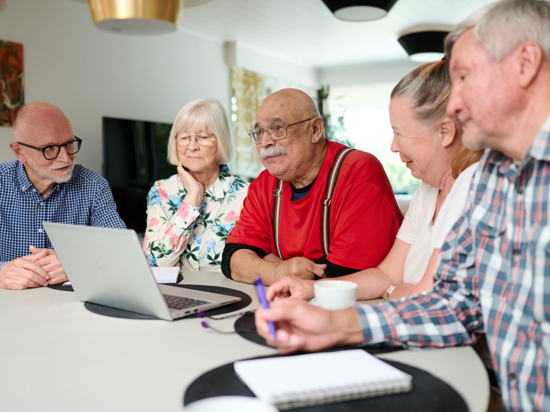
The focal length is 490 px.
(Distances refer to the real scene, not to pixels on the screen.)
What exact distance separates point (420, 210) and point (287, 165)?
57 centimetres

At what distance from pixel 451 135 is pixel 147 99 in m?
4.36

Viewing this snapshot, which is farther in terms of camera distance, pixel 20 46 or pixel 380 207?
pixel 20 46

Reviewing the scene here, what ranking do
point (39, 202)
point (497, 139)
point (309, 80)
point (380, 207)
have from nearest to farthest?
1. point (497, 139)
2. point (380, 207)
3. point (39, 202)
4. point (309, 80)

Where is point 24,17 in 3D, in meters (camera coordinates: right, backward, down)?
(-1.96, -3.86, -1.48)

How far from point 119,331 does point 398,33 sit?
18.8ft

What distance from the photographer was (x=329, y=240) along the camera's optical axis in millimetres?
1776

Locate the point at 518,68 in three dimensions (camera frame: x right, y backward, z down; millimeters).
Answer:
(434, -883, -245)

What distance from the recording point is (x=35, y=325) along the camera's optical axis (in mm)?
1139

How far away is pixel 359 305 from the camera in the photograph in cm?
123

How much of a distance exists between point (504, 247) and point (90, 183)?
1.76m

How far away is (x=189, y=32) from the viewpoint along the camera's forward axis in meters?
5.72

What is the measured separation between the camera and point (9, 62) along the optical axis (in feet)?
12.3

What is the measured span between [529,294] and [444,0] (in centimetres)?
452

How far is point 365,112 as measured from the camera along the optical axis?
843 centimetres

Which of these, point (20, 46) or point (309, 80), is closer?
point (20, 46)

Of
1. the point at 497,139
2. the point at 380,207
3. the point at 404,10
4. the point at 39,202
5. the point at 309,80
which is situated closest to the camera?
the point at 497,139

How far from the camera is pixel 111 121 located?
4534 millimetres

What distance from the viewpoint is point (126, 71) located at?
16.1 ft

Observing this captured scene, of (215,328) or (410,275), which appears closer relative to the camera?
(215,328)

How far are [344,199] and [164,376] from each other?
3.41ft

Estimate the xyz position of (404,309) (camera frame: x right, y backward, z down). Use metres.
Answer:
(0.27, -1.02, 0.21)

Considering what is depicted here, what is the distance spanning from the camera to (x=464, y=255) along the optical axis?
106 centimetres
